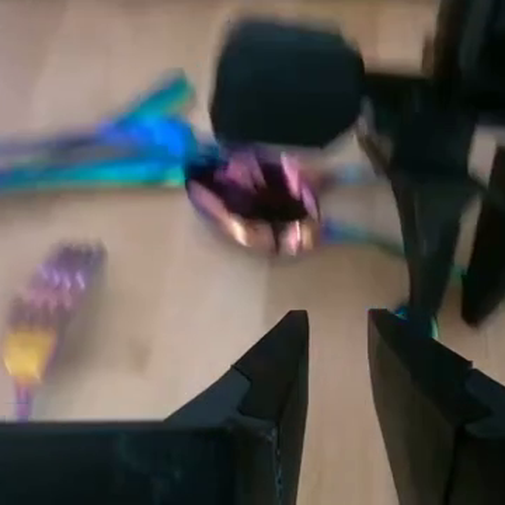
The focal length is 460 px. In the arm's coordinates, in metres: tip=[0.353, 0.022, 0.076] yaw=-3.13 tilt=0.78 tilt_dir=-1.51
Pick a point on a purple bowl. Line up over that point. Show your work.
Purple bowl: pixel (256, 211)
Going straight down, the gripper lands at: (336, 390)
Offset right in the image ~ -0.034 m
Offset up in the image ~ 0.077 m
Image right, in the arm's axes = (cos(yaw), sin(yaw)) = (cos(-3.13), sin(-3.13)) = (-1.000, -0.012)
Image up, in the arm's axes = (-sin(yaw), cos(yaw)) = (0.012, -1.000)
Move = offset right * image right + offset up * image up = -0.034 * (-1.000, -0.012) + 0.077 * (0.012, -1.000) = (0.035, -0.077) m
Goal = tip + move = (0.353, 0.022) + (0.035, -0.077) = (0.388, -0.055) m
Distance to move = sqrt(0.035**2 + (-0.077)**2) = 0.085 m
Lined up already (within 0.02 m)? 0.085 >= 0.02, so no
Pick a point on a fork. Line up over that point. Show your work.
Fork: pixel (38, 316)
Going straight down, the gripper lands at: (336, 390)
Offset right in the image ~ -0.132 m
Offset up in the image ~ 0.032 m
Image right, in the arm's axes = (cos(yaw), sin(yaw)) = (cos(-3.13), sin(-3.13)) = (-1.000, -0.012)
Image up, in the arm's axes = (-sin(yaw), cos(yaw)) = (0.012, -1.000)
Move = offset right * image right + offset up * image up = -0.132 * (-1.000, -0.012) + 0.032 * (0.012, -1.000) = (0.132, -0.030) m
Goal = tip + move = (0.353, 0.022) + (0.132, -0.030) = (0.485, -0.008) m
Distance to move = sqrt(0.132**2 + (-0.030)**2) = 0.135 m
Lined up already (within 0.02 m)? 0.135 >= 0.02, so no
